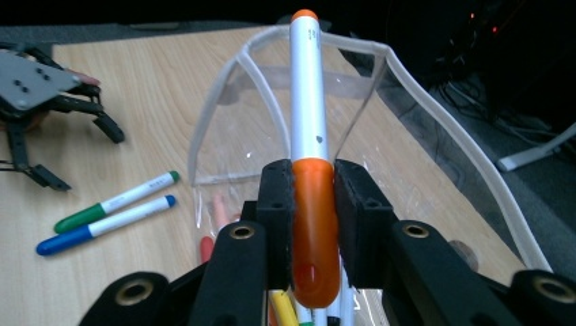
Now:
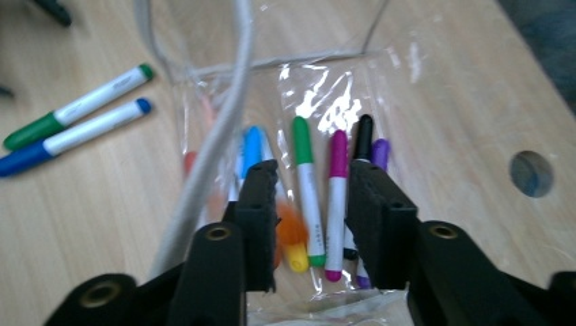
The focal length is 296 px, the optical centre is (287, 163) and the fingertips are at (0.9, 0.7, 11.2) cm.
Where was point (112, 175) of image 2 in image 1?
[137, 255]
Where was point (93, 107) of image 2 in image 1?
[131, 200]
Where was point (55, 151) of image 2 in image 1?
[95, 233]
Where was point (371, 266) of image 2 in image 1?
[350, 267]
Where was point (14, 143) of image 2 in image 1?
[62, 227]
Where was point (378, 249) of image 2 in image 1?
[354, 251]
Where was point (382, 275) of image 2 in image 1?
[361, 275]
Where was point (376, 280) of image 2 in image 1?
[358, 280]
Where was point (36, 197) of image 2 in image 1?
[69, 272]
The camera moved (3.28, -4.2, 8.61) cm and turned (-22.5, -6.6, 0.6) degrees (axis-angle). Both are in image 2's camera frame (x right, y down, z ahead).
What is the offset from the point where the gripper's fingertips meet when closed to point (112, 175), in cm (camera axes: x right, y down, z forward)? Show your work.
Same point in image 1: (137, 255)
Lens distortion: small
With the camera's turn undone = (137, 255) rotated by (22.5, 6.6, -0.6) degrees = (183, 136)
Disparity in x = 183 - 112 = 71 px
Pixels from centre = 183 - 287 = -104 px
Depth = (focal length * move right - pixels from centre * move ahead) / disparity = (296 * 3.28 - (-104) * 8.61) / 71 = (970.88 - (-895.44)) / 71 = 1866.32 / 71 = 26.3 cm
Right of the camera: about -15.7 cm
Down from the camera: about 1.2 cm
Offset = (right, down, depth) - fingertips = (-15.7, 1.2, 26.3) - (0.9, 0.7, 11.2) = (-16.6, 0.5, 15.1) cm
Between the fingers? no
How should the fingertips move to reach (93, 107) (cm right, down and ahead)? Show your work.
Same point in image 1: (131, 200)
Lens distortion: small
With the camera's turn undone = (131, 200) rotated by (22.5, 6.6, -0.6) degrees = (169, 84)
Disparity in x = 169 - 93 = 76 px
Pixels from centre = 169 - 287 = -118 px
Depth = (focal length * move right - pixels from centre * move ahead) / disparity = (296 * 3.28 - (-118) * 8.61) / 76 = (970.88 - (-1015.98)) / 76 = 1986.86 / 76 = 26.1 cm
Right of the camera: about -17.3 cm
Down from the camera: about -4.9 cm
Offset = (right, down, depth) - fingertips = (-17.3, -4.9, 26.1) - (0.9, 0.7, 11.2) = (-18.2, -5.6, 14.9) cm
Between the fingers? no
